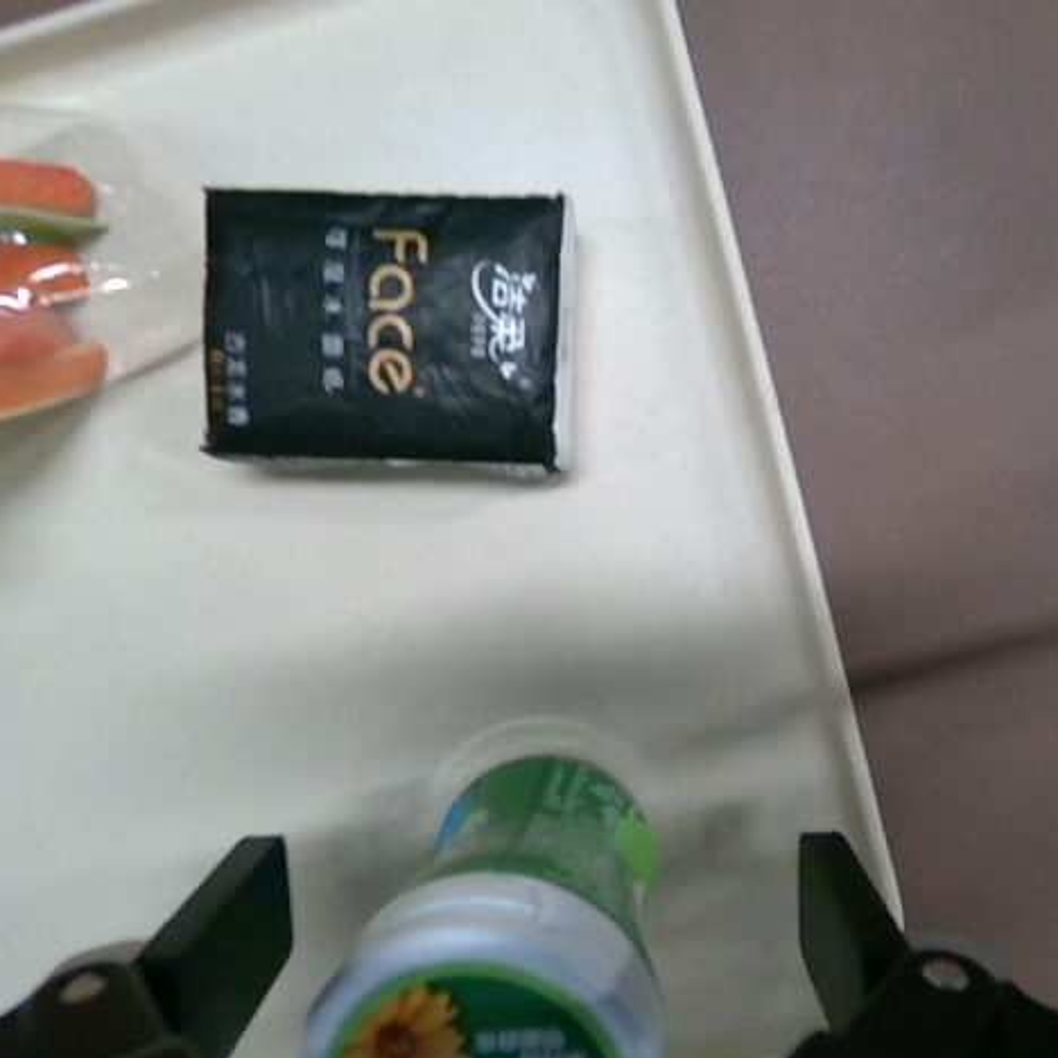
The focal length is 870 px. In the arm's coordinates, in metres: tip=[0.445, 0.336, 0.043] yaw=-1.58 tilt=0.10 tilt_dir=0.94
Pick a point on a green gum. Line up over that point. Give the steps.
Green gum: at (505, 950)
Going straight down, the gripper lands at: (552, 843)
Offset right in the image ≈ -0.002 m
Offset up in the image ≈ -0.001 m
Image right, in the arm's axes = (cos(yaw), sin(yaw)) = (cos(-1.58), sin(-1.58)) = (-0.009, -1.000)
Image up, in the arm's axes = (-sin(yaw), cos(yaw)) = (1.000, -0.009)
Move = offset right × image right + offset up × image up = -0.002 × (-0.009, -1.000) + (-0.001) × (1.000, -0.009) = (-0.001, 0.002) m
New position = tip + move = (0.445, 0.336) + (-0.001, 0.002) = (0.444, 0.338) m
Distance to move = √((-0.001)² + 0.002²) = 0.002 m
Already lined up (within 0.02 m)? 0.002 < 0.02, so yes
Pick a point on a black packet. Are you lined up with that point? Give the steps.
Black packet: at (387, 331)
Going straight down, the gripper lands at: (552, 843)
Offset right in the image ≈ -0.033 m
Offset up in the image ≈ 0.095 m
Image right, in the arm's axes = (cos(yaw), sin(yaw)) = (cos(-1.58), sin(-1.58)) = (-0.009, -1.000)
Image up, in the arm's axes = (-sin(yaw), cos(yaw)) = (1.000, -0.009)
Move = offset right × image right + offset up × image up = -0.033 × (-0.009, -1.000) + 0.095 × (1.000, -0.009) = (0.095, 0.032) m
New position = tip + move = (0.445, 0.336) + (0.095, 0.032) = (0.540, 0.368) m
Distance to move = √(0.095² + 0.032²) = 0.100 m
Lined up (within 0.02 m)? 0.100 ≥ 0.02, so no
